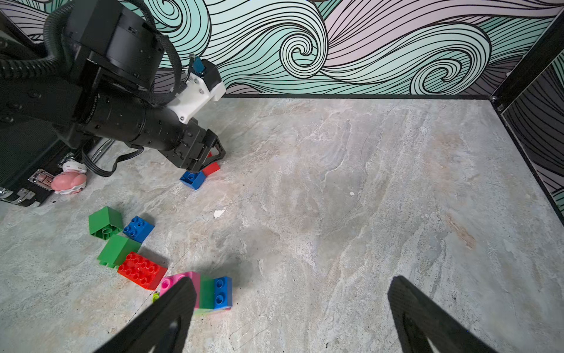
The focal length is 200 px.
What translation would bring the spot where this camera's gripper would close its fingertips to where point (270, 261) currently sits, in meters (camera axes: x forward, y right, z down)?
(0.222, -0.028, 0.080)

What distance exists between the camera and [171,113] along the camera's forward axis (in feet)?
0.930

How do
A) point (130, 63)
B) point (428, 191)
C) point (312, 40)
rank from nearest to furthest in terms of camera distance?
1. point (130, 63)
2. point (428, 191)
3. point (312, 40)

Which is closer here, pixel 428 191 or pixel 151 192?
pixel 428 191

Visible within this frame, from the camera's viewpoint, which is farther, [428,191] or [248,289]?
[428,191]

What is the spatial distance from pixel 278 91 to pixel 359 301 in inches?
19.61

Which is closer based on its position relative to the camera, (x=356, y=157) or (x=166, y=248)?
(x=166, y=248)

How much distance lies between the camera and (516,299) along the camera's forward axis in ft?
0.888

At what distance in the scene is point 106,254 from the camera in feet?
1.035

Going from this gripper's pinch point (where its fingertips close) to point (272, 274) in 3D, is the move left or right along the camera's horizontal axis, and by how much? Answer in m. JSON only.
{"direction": "left", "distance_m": 0.024}

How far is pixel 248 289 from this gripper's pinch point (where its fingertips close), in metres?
0.239

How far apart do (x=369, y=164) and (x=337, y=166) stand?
0.065m

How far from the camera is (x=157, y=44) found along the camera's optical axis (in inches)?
8.69

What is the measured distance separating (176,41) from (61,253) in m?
0.483

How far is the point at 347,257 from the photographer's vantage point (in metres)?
0.313

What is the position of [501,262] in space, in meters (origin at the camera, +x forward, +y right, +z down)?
(0.295, 0.320, 0.123)

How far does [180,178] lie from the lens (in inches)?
16.28

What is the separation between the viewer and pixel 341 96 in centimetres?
53.2

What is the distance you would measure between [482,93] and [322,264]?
574 mm

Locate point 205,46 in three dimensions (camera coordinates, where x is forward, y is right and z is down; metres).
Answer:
(0.502, -0.209, -0.302)

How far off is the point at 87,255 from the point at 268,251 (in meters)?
0.313

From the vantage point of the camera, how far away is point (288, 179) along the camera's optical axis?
15.62 inches

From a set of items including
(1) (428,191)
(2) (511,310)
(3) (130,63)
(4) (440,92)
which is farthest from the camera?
(4) (440,92)

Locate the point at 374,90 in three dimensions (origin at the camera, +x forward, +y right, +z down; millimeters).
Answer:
(531, 232, -210)

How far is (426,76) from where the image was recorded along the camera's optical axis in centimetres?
48.5

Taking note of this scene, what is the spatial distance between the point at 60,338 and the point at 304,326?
1.131 ft

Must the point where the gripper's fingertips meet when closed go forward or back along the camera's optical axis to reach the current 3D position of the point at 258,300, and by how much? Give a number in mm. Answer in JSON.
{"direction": "forward", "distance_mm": 195}
